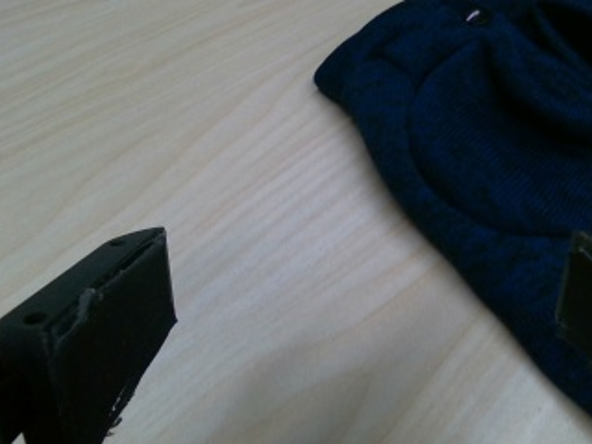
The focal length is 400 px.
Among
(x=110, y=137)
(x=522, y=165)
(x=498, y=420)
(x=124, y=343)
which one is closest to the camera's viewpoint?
(x=124, y=343)

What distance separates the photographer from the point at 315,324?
14.0 cm

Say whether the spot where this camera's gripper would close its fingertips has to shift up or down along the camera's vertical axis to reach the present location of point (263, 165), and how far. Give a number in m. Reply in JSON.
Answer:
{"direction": "up", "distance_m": 0.031}

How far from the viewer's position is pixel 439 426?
0.122 m

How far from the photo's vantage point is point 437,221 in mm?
147

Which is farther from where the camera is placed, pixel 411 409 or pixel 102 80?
pixel 102 80

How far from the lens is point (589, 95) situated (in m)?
0.148

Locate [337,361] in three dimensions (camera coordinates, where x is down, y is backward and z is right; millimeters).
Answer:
(47, -133, 14)

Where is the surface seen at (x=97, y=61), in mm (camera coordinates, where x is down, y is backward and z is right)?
(-81, -210, -100)

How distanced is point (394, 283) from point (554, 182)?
0.070m

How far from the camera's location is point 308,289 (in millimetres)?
146

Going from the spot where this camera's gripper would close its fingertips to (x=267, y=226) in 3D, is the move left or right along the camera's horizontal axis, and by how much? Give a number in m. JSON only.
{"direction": "left", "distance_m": 0.030}

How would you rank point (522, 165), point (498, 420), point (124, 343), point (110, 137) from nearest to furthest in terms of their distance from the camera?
point (124, 343) < point (498, 420) < point (522, 165) < point (110, 137)

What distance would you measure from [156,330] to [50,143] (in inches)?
5.36

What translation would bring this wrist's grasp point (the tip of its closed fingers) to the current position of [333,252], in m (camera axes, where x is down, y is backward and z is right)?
(0.005, -0.042, -0.004)

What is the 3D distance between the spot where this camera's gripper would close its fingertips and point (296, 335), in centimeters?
4.6

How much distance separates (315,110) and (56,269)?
126 millimetres

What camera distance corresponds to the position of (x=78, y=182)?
17.2 cm

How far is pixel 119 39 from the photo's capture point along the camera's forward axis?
0.218 meters

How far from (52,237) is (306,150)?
0.348 feet

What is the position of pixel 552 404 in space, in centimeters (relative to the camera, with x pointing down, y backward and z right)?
(5.9, -12.4, 8.4)

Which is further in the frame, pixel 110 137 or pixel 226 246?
pixel 110 137

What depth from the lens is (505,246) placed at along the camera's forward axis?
13.6cm

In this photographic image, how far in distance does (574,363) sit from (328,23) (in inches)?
7.92

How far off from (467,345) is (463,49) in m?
0.122

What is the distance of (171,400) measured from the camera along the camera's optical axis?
0.130 metres
